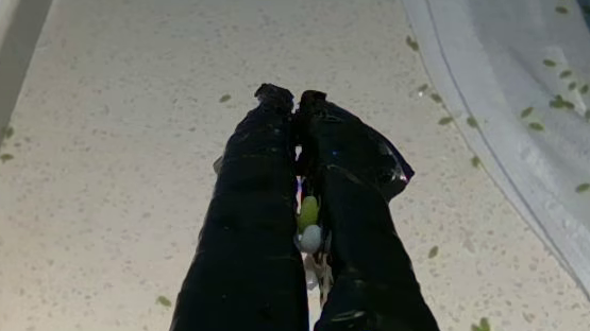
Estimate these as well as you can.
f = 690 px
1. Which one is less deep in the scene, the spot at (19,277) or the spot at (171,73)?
The spot at (19,277) sits closer.
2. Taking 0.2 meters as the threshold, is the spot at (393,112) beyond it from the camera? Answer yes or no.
Yes.
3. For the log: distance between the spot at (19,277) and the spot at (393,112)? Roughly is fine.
Best guess: 0.24 meters.
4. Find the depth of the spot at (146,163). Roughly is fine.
Looks like 0.41 meters.
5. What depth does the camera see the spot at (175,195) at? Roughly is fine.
About 0.39 meters from the camera.
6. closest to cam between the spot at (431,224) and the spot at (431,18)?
the spot at (431,224)
